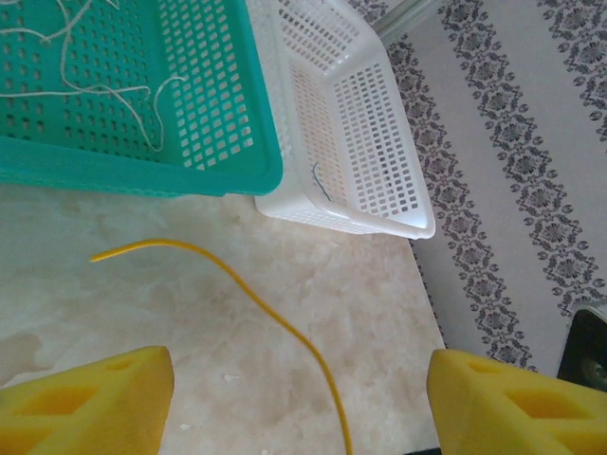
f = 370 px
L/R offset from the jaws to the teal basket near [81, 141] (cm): left: 17.1
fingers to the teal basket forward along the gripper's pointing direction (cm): 21.9
